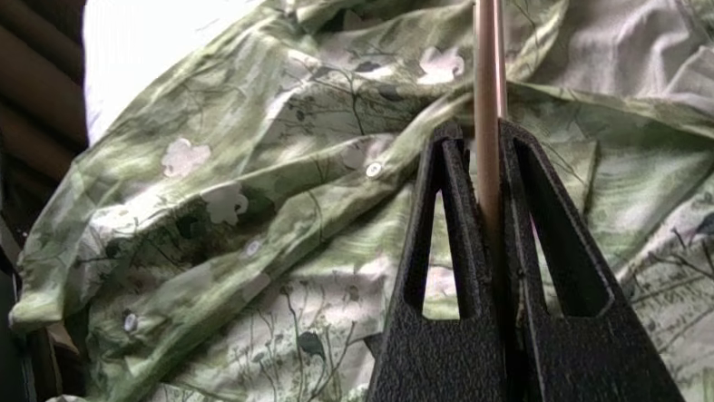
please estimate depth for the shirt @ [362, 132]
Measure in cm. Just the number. 45.8
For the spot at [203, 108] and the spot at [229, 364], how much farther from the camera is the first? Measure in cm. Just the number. 14.6
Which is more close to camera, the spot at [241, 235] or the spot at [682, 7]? spot at [682, 7]
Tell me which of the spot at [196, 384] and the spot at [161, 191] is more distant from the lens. spot at [161, 191]
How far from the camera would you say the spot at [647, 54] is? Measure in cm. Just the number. 35.5
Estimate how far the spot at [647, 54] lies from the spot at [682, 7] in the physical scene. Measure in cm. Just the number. 4.0
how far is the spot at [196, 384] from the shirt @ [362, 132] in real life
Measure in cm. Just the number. 21.1
